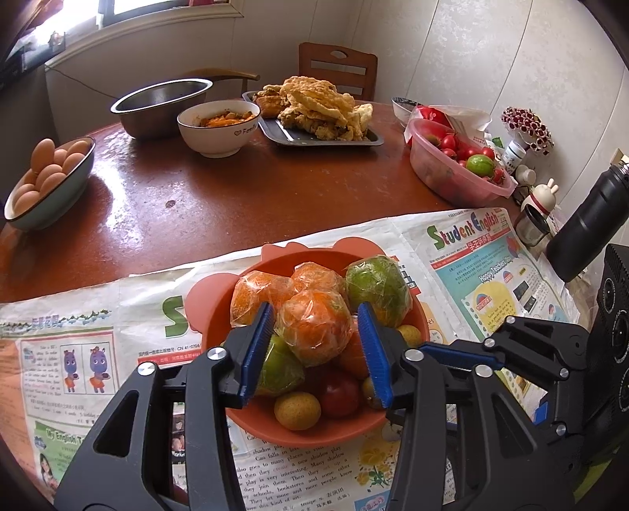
Q1. How far back from the lens is the surface at [203, 69]?
A: 75.4 centimetres B: 43.3 centimetres C: 131.2 centimetres D: 228.5 centimetres
A1. A

Q2. Is the distance from the camera to the surface at [377, 366] smaller than the distance from the camera to the surface at [192, 95]?
A: No B: Yes
A2. B

Q3. Give the depth of the surface at [384, 339] relative to the camera.
A: 8.8 centimetres B: 5.5 centimetres C: 3.5 centimetres D: 14.0 centimetres
A3. A

Q4. Depth reading at the surface at [118, 210]?
A: 41.5 centimetres B: 82.8 centimetres C: 20.8 centimetres D: 165.1 centimetres
A4. C

Q5. Please tell me the depth of the surface at [318, 220] as seen from the camera.
A: 24.9 centimetres B: 14.5 centimetres
A5. A

Q6. How far away from the viewer does the surface at [416, 262] sit?
A: 23.3 centimetres B: 36.5 centimetres C: 89.5 centimetres D: 57.2 centimetres
A6. A

Q7. How far apart are the surface at [318, 220] and the surface at [203, 69] in real space, point to point?
A: 24.1 centimetres B: 103.8 centimetres C: 50.0 centimetres
A7. B

